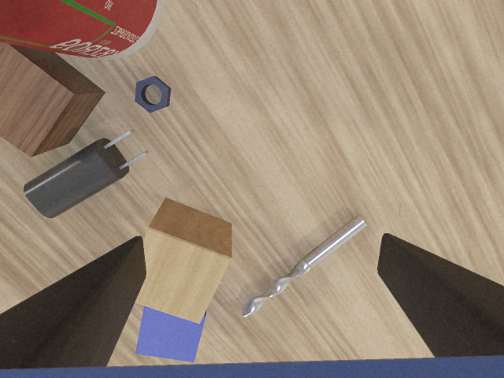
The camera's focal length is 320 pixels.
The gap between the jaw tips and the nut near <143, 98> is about 0.102 m.
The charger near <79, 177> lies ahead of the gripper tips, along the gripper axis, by 0.043 m.
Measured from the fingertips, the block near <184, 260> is 0.048 m away.
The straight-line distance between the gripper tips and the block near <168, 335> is 0.093 m.
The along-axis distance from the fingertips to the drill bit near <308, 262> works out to 0.062 m.
